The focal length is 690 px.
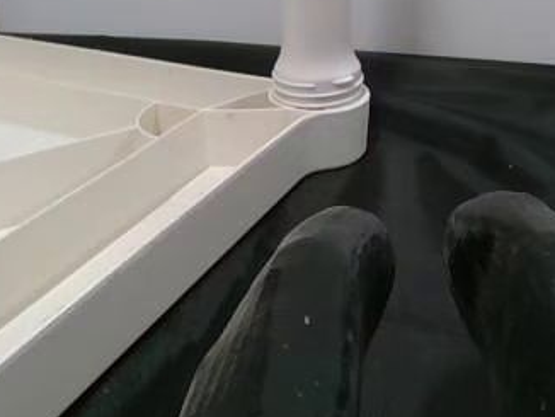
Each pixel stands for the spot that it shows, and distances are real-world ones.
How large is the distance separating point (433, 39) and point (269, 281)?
0.45 meters

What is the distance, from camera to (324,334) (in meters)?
0.07

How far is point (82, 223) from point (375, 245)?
0.19 m

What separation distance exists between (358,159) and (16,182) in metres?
0.15

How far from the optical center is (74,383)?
7.88 inches

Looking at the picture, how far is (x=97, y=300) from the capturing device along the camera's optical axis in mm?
202

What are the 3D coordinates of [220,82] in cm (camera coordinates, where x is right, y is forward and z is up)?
(-2.6, 31.9, 5.8)

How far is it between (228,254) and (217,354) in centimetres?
20.7

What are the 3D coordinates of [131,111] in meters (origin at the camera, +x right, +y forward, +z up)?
(-0.069, 0.339, 0.047)

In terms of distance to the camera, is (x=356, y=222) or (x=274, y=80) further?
(x=274, y=80)

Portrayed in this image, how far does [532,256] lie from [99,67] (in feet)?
1.02

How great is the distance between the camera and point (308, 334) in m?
0.07

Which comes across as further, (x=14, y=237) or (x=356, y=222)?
(x=14, y=237)

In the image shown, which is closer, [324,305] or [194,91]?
[324,305]

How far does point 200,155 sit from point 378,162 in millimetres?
82

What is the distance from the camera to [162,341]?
229mm

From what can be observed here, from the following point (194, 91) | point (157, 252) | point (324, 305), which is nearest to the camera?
point (324, 305)

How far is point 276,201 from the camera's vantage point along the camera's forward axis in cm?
29.9

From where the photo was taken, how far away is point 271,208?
0.30 metres

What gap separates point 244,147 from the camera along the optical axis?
30.7cm

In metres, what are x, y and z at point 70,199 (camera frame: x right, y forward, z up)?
(-0.072, 0.253, 0.003)

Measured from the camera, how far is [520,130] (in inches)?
13.34

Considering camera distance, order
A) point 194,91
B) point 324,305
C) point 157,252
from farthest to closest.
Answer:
point 194,91 → point 157,252 → point 324,305
